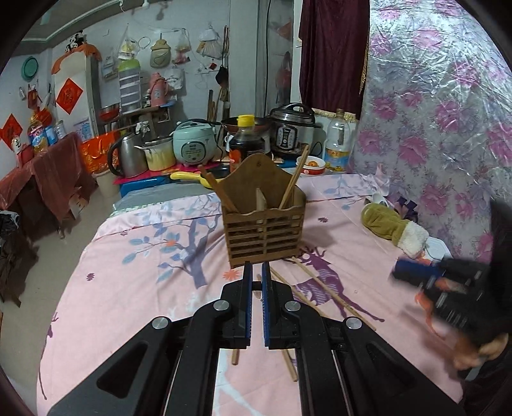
Tell me the x, y and z of the soy sauce bottle as seen from the camera, in m, with x forward, y right, z down. -> (0.361, -0.025, -0.143)
Provide the 3D position vector of the kettle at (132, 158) in the camera's frame, axes x forward, y right, z down, in m. -> (0.811, -0.626, -0.300)
